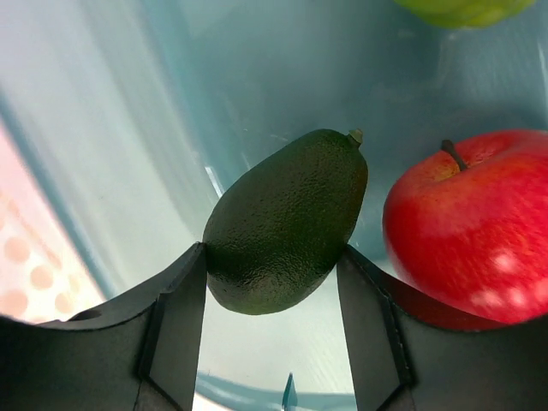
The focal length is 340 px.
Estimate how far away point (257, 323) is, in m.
0.26
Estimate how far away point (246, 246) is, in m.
0.12
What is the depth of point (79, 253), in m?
0.30
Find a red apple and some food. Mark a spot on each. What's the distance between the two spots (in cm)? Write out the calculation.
Red apple: pixel (465, 226), depth: about 10.7 cm
Food: pixel (278, 230), depth: about 11.9 cm
Offset in the image plane: about 6.0 cm
Depth offset = 11.9 - 10.7 = 1.2 cm
Distance = sqrt(offset in the image plane^2 + depth offset^2) = sqrt(6.0^2 + 1.2^2) = 6.1 cm
